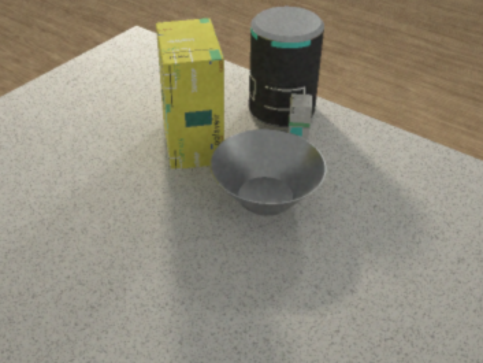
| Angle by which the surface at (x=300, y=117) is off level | 90° |
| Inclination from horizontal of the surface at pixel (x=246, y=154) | 56° |
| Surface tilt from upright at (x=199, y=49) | 90° |
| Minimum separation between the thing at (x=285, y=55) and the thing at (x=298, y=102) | 1.1 centimetres |
